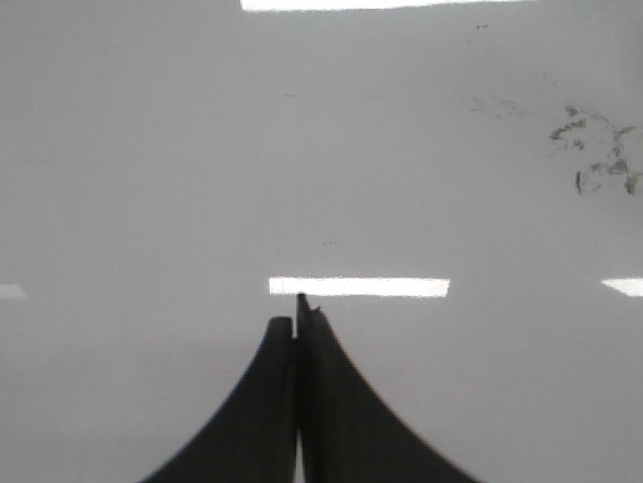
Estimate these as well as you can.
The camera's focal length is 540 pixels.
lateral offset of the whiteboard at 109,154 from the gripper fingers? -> Left: 124 millimeters.
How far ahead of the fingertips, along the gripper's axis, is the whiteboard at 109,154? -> ~246 millimeters.
